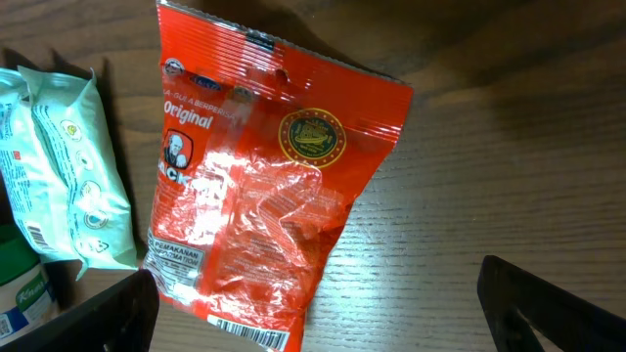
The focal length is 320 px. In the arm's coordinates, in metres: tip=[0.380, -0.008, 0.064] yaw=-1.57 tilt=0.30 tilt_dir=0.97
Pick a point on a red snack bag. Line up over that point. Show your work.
Red snack bag: at (286, 120)
Going straight down, the gripper lands at: (340, 218)
Error right in the picture: about -0.024 m
Error up in the picture: about 0.045 m
Picture right, in the arm's axes = (cos(yaw), sin(yaw)) = (cos(-1.57), sin(-1.57)) = (0.001, -1.000)
Picture up, in the arm's axes = (-sin(yaw), cos(yaw)) = (1.000, 0.001)
Move = error right * picture right + error up * picture up = -0.024 * (0.001, -1.000) + 0.045 * (1.000, 0.001) = (0.045, 0.024) m
Target = tip + move = (0.380, -0.008) + (0.045, 0.024) = (0.425, 0.016) m
Length of the move = sqrt(0.045^2 + 0.024^2) = 0.051 m
Lined up before the move (within 0.02 m)? 0.051 >= 0.02, so no
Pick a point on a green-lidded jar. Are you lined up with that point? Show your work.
Green-lidded jar: at (29, 308)
Going straight down, the gripper lands at: (340, 218)
Error right in the picture: about -0.208 m
Error up in the picture: about -0.086 m
Picture right, in the arm's axes = (cos(yaw), sin(yaw)) = (cos(-1.57), sin(-1.57)) = (0.001, -1.000)
Picture up, in the arm's axes = (-sin(yaw), cos(yaw)) = (1.000, 0.001)
Move = error right * picture right + error up * picture up = -0.208 * (0.001, -1.000) + (-0.086) * (1.000, 0.001) = (-0.086, 0.208) m
Target = tip + move = (0.380, -0.008) + (-0.086, 0.208) = (0.294, 0.200) m
Length of the move = sqrt((-0.086)^2 + 0.208^2) = 0.225 m
Lined up (within 0.02 m)? 0.225 >= 0.02, so no
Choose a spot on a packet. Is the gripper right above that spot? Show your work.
Packet: at (70, 206)
Going straight down, the gripper lands at: (340, 218)
Error right in the picture: about -0.163 m
Error up in the picture: about -0.011 m, ignoring height (the point only appears above the landing spot because of the viewpoint)
Picture right, in the arm's axes = (cos(yaw), sin(yaw)) = (cos(-1.57), sin(-1.57)) = (0.001, -1.000)
Picture up, in the arm's axes = (-sin(yaw), cos(yaw)) = (1.000, 0.001)
Move = error right * picture right + error up * picture up = -0.163 * (0.001, -1.000) + (-0.011) * (1.000, 0.001) = (-0.011, 0.163) m
Target = tip + move = (0.380, -0.008) + (-0.011, 0.163) = (0.369, 0.155) m
Length of the move = sqrt((-0.011)^2 + 0.163^2) = 0.163 m
Lined up (within 0.02 m)? 0.163 >= 0.02, so no
